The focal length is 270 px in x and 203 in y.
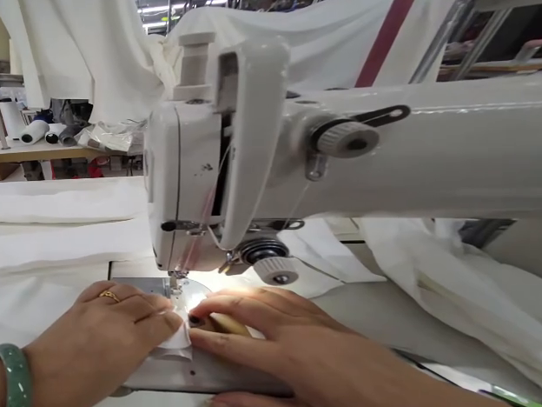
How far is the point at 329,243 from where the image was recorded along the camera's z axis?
1.268 feet

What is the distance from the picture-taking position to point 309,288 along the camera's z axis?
303 millimetres

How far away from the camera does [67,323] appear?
14.4cm

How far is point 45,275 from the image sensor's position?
0.711 ft

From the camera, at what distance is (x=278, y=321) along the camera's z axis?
21.1cm

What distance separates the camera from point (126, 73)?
708 millimetres

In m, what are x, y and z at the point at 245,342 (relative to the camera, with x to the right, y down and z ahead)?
(-0.013, 0.120, 0.199)

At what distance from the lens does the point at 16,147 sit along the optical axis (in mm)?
638

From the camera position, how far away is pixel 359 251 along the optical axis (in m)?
0.386

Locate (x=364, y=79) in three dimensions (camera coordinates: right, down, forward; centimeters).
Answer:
(14.6, -29.8, 66.9)

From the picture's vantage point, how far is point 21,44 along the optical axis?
1.493 feet
